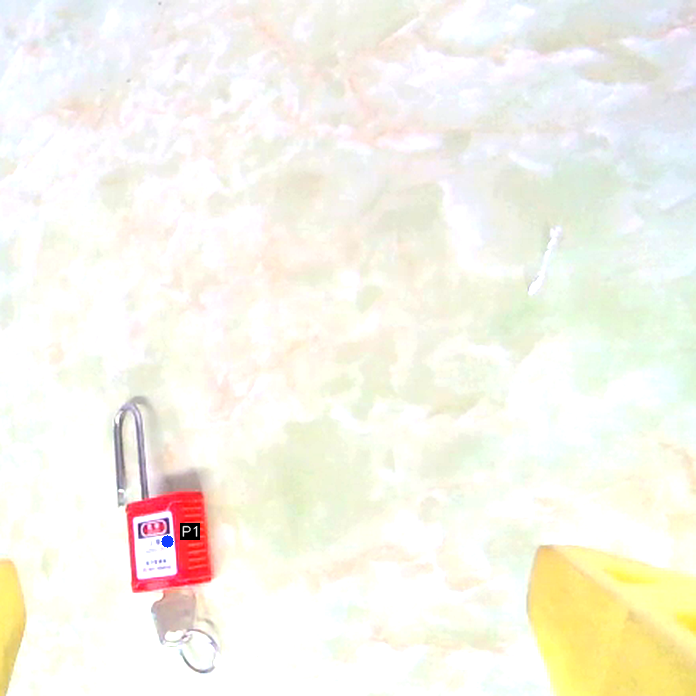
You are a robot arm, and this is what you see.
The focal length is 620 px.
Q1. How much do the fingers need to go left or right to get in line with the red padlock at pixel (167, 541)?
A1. From here, 1.9 in to the left.

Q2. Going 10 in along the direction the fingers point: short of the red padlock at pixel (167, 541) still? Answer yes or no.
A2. No

